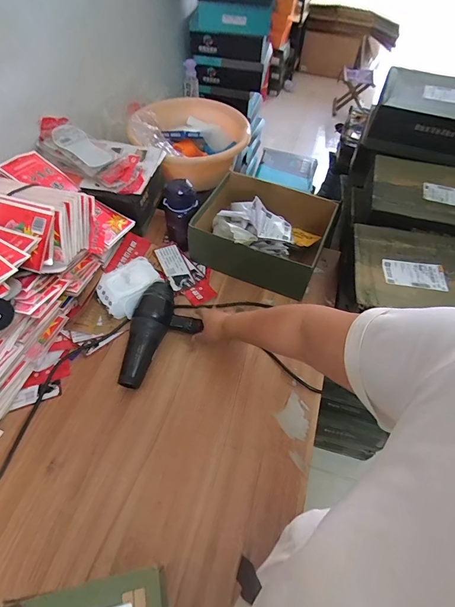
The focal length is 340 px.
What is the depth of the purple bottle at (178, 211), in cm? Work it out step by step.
Opposite edges: (186, 179), (176, 245)
True size: about 17.2 cm
Apparent size = sqrt((186 - 176)^2 + (245 - 179)^2) = 67 px
Distance = focal length * true size / apparent size = 340 * 17.2 / 67 = 87.3 cm
